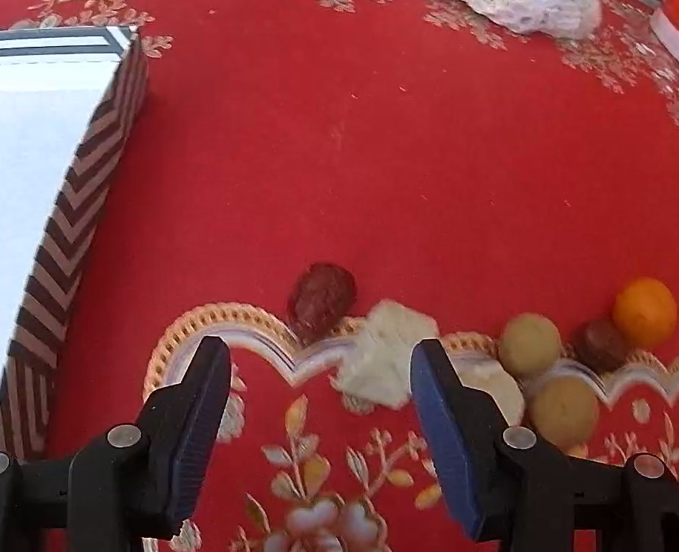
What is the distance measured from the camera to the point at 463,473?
0.255ft

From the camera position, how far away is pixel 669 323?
0.166m

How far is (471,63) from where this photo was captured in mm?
252

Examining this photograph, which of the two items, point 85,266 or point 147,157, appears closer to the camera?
point 85,266

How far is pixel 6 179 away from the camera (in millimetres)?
161

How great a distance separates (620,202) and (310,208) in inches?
7.01

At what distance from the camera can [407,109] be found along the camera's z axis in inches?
8.73

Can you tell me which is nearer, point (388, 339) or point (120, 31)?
point (388, 339)

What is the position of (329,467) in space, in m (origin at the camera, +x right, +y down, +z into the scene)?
(-0.003, 0.064, 0.144)

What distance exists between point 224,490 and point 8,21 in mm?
315

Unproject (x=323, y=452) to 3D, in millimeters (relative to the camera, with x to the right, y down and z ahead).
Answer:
(-5, 59, 146)

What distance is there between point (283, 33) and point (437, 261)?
159mm

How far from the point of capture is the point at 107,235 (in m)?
0.164

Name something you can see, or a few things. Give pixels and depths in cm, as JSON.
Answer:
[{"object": "red floral worktop", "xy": [398, 144], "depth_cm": 21.0}, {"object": "striped box", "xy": [79, 210], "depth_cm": 14.3}, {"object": "red date", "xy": [320, 299], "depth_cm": 15.2}]

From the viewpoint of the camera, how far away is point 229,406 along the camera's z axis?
147 millimetres

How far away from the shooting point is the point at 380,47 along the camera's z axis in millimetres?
242

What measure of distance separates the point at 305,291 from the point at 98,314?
0.077 m

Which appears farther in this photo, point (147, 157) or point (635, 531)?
point (147, 157)
